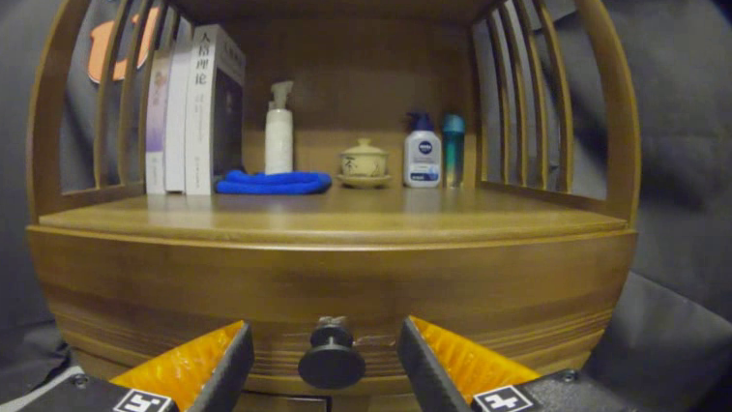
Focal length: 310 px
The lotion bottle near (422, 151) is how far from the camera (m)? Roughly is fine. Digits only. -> 0.49
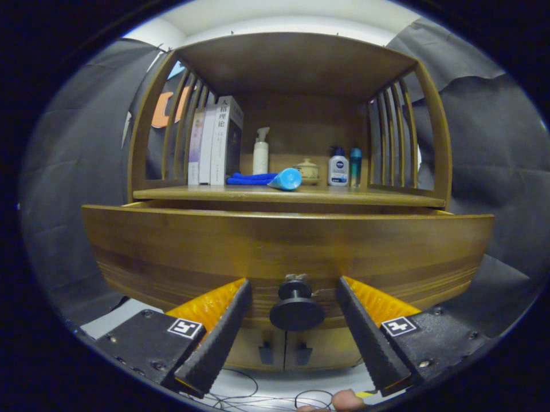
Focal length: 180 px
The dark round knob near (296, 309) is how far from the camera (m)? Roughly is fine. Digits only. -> 0.10
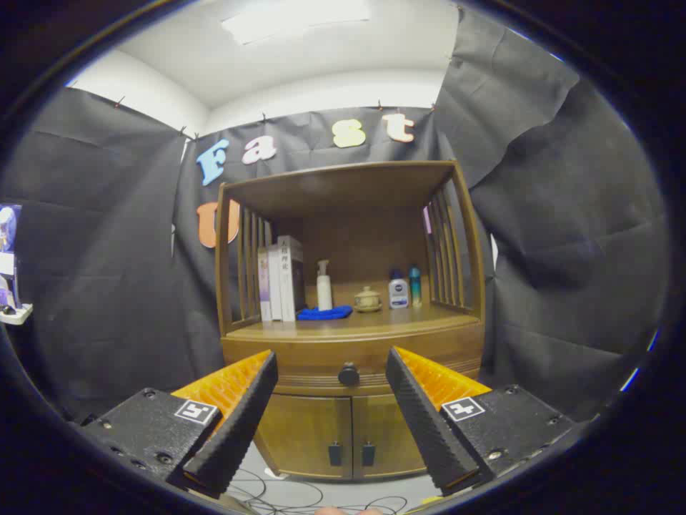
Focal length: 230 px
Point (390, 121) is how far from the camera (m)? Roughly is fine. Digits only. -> 1.25
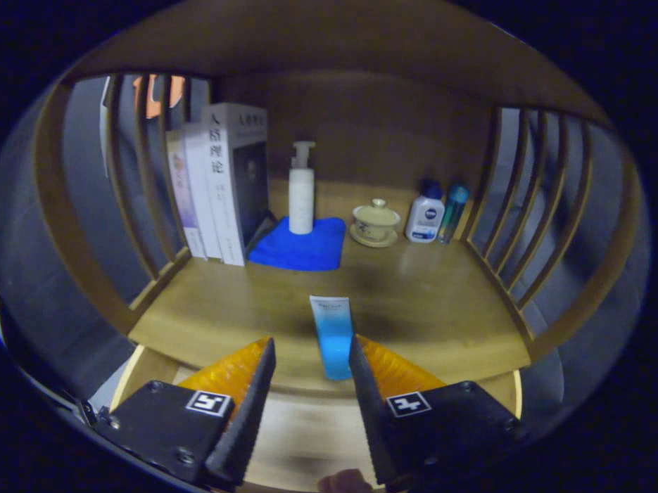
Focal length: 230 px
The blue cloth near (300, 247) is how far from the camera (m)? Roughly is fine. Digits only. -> 0.34
